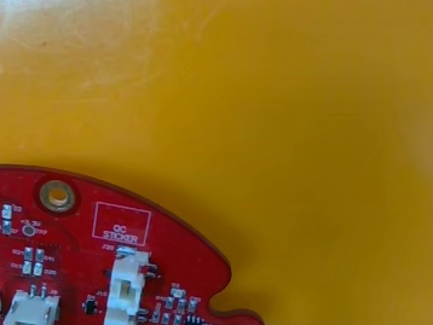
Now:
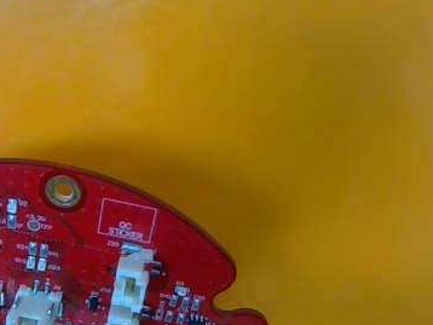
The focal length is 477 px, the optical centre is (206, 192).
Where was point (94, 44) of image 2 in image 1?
[97, 124]
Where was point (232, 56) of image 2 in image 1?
[251, 140]
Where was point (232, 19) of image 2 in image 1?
[252, 102]
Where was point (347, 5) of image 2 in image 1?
[379, 88]
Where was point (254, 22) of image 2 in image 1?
[276, 104]
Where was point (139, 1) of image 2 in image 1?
[149, 80]
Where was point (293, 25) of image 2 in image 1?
[319, 109]
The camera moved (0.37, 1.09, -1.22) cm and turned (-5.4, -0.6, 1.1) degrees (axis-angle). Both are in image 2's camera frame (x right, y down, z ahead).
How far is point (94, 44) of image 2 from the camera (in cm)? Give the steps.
Match in image 1: (97, 124)
Lens distortion: small
Without the rotation = (97, 124) rotated by (5.4, 0.6, -1.1) degrees = (99, 80)
Parallax in y = 80 - 44 = 36 px
Pixels from centre = 80 - 192 = -112 px
Depth = (focal length · move down - pixels from centre · move ahead) / parallax = (477 · 1.09 - (-112) · (-1.22)) / 36 = (519.93 - 136.64) / 36 = 383.29 / 36 = 10.6 cm
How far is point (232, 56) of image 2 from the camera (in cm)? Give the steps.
Match in image 1: (251, 140)
Lens distortion: small
Without the rotation = (251, 140) rotated by (5.4, 0.6, -1.1) degrees = (255, 93)
Parallax in y = 93 - 56 = 37 px
Pixels from centre = 93 - 192 = -99 px
Depth = (focal length · move down - pixels from centre · move ahead) / parallax = (477 · 1.09 - (-99) · (-1.22)) / 37 = (519.93 - 120.78) / 37 = 399.15 / 37 = 10.8 cm
